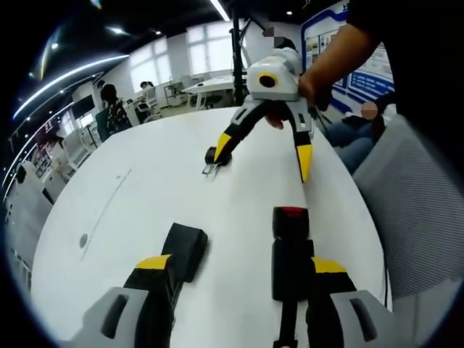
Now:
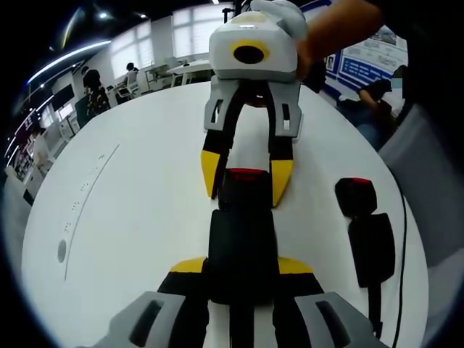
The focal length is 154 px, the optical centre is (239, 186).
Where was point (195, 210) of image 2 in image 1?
[170, 219]
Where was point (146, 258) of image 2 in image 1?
[138, 245]
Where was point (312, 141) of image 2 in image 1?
[273, 169]
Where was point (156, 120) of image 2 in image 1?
[160, 149]
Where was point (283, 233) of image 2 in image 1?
[218, 240]
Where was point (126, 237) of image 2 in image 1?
[129, 232]
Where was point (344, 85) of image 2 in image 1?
[353, 99]
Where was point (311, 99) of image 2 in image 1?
hidden
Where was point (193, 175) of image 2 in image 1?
[174, 197]
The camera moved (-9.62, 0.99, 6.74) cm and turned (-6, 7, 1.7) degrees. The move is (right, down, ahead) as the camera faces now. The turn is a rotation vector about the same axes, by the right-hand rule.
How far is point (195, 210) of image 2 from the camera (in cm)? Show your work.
In image 1: (170, 219)
Lens distortion: too large to triangulate
Estimated depth ≈ 15.8 cm
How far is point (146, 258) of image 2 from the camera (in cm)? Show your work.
In image 1: (138, 245)
Lens distortion: too large to triangulate
Estimated depth ≈ 12.2 cm
